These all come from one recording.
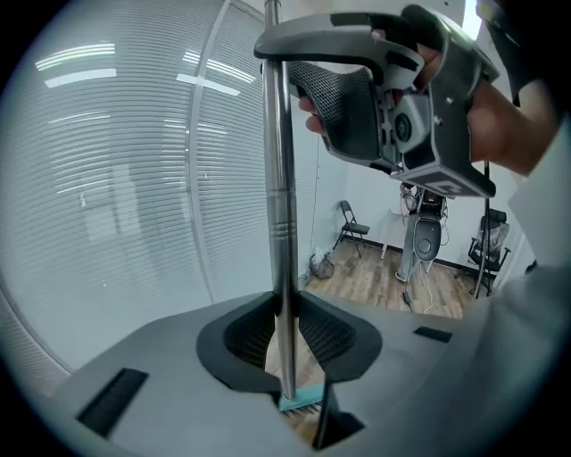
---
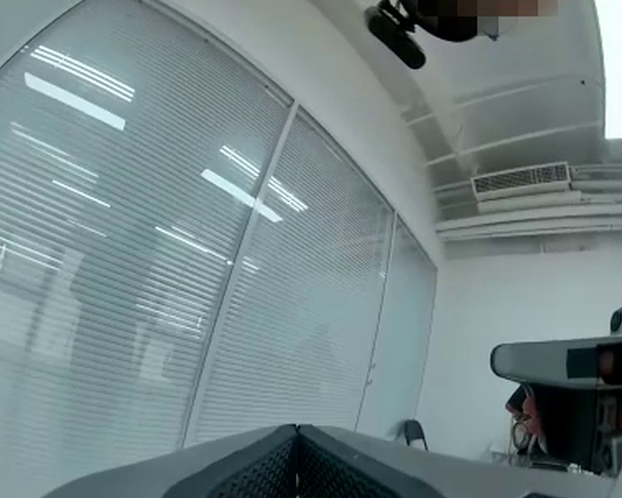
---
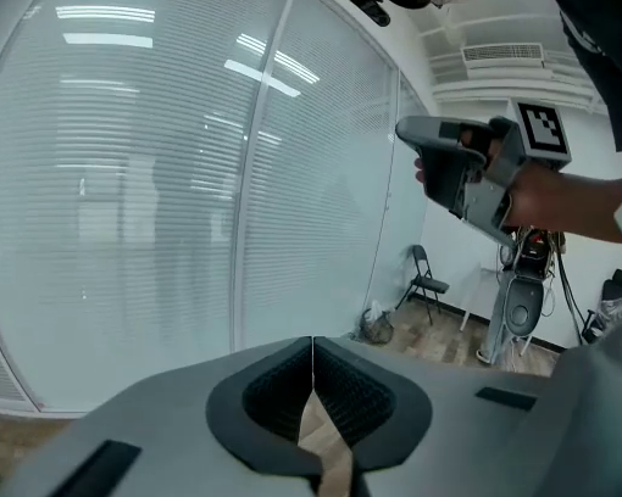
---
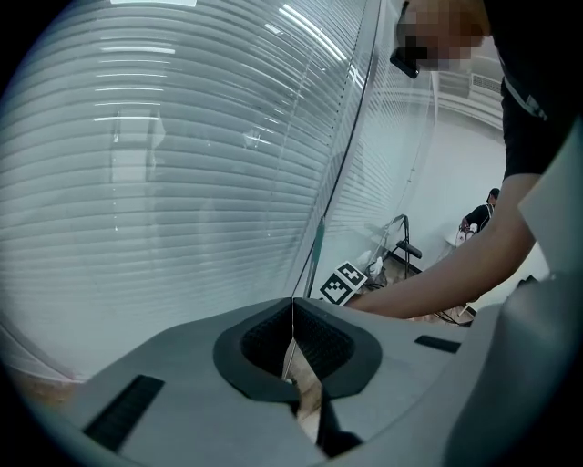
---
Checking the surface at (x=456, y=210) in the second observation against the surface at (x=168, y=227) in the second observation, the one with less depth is the surface at (x=168, y=227) in the second observation.
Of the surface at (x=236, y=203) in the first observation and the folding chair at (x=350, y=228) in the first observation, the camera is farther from the folding chair at (x=350, y=228) in the first observation.
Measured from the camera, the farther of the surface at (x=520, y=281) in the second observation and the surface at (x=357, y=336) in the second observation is the surface at (x=520, y=281) in the second observation.
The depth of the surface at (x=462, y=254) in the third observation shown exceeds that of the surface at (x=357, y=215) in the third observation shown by 0.69 m.
